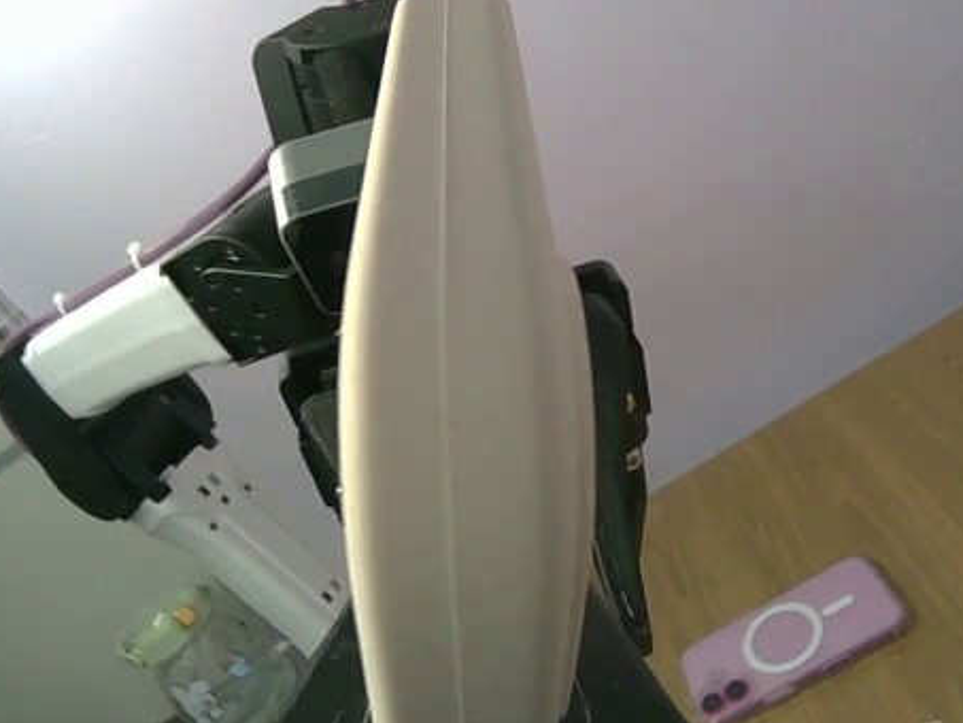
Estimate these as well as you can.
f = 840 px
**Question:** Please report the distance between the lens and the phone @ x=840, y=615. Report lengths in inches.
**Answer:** It's 21.2 inches away.

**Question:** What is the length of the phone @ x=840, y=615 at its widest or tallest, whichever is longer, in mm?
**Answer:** It's about 147 millimetres long.

